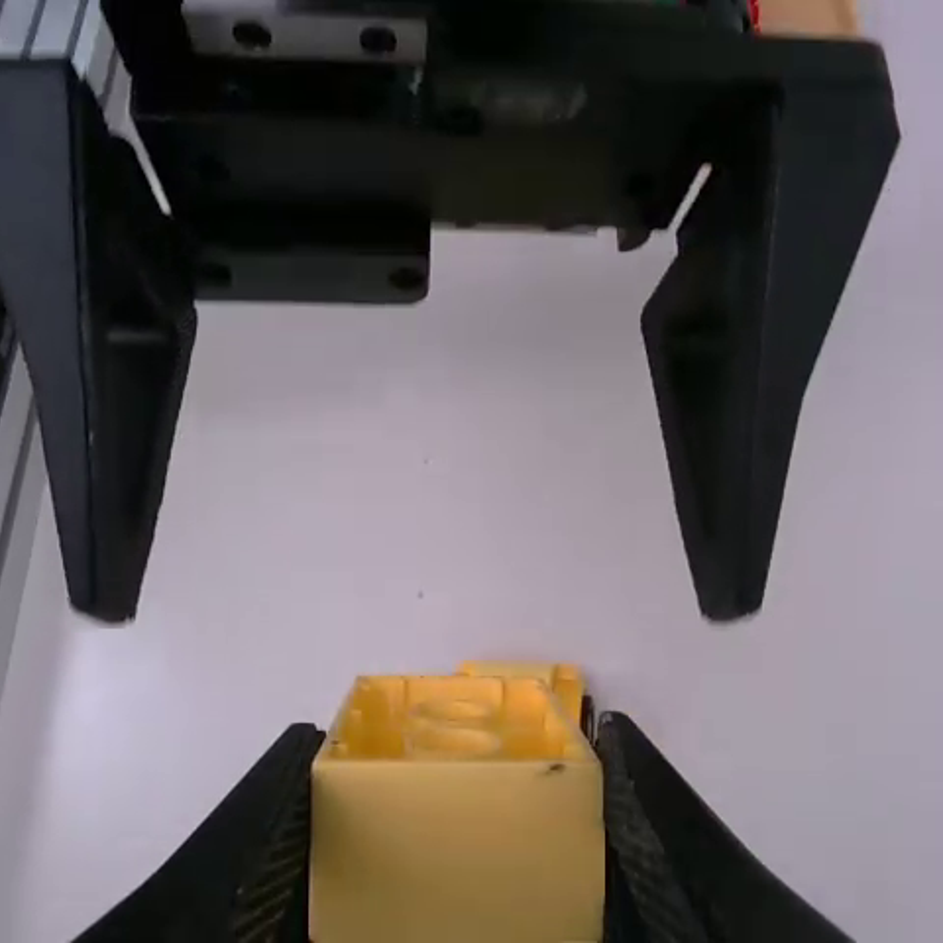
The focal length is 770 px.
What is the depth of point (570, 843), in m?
0.080
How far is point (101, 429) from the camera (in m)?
0.108
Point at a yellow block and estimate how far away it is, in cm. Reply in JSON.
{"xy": [458, 830], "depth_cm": 8.0}
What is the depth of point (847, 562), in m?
0.316
